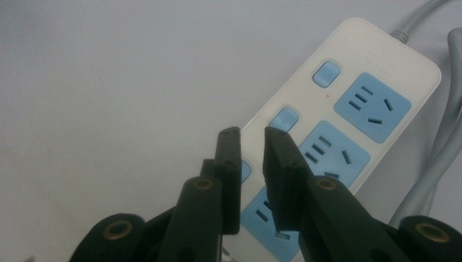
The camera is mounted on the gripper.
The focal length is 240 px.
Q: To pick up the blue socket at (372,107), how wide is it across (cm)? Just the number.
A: 3.5
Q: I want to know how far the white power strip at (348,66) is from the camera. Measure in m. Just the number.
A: 0.150
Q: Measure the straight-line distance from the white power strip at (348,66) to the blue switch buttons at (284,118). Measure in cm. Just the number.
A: 5.5
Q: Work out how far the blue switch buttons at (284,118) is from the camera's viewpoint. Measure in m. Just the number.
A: 0.142
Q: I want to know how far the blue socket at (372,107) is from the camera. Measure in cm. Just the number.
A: 14.1
